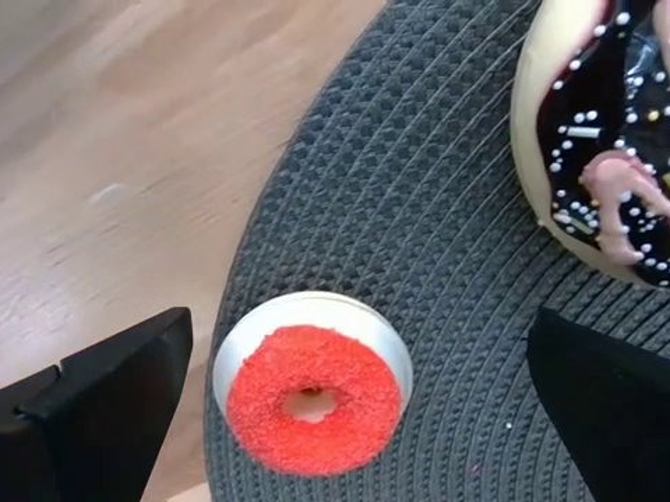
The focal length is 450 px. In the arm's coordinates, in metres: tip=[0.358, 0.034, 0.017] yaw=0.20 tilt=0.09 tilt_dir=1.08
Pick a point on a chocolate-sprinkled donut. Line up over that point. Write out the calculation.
Chocolate-sprinkled donut: at (642, 154)
Where the gripper would land: (366, 333)
Gap right in the picture: about 0.046 m
Gap up in the picture: about 0.044 m
Picture right, in the arm's axes = (cos(yaw), sin(yaw)) = (cos(0.20), sin(0.20)) = (0.980, 0.199)
Picture up, in the arm's axes = (-sin(yaw), cos(yaw)) = (-0.199, 0.980)
Move = gap right * picture right + gap up * picture up = 0.046 * (0.980, 0.199) + 0.044 * (-0.199, 0.980) = (0.036, 0.052) m
New position = tip + move = (0.358, 0.034) + (0.036, 0.052) = (0.394, 0.086) m
Distance to move = sqrt(0.036^2 + 0.052^2) = 0.063 m
Lined up already (within 0.02 m)? 0.063 >= 0.02, so no
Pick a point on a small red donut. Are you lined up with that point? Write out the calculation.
Small red donut: at (314, 402)
Where the gripper would land: (366, 333)
Gap right in the picture: about -0.013 m
Gap up in the picture: about -0.014 m
Picture right, in the arm's axes = (cos(yaw), sin(yaw)) = (cos(0.20), sin(0.20)) = (0.980, 0.199)
Picture up, in the arm's axes = (-sin(yaw), cos(yaw)) = (-0.199, 0.980)
Move = gap right * picture right + gap up * picture up = -0.013 * (0.980, 0.199) + (-0.014) * (-0.199, 0.980) = (-0.010, -0.016) m
New position = tip + move = (0.358, 0.034) + (-0.010, -0.016) = (0.348, 0.018) m
Distance to move = sqrt((-0.010)^2 + (-0.016)^2) = 0.019 m
Lined up (within 0.02 m)? 0.019 < 0.02, so yes
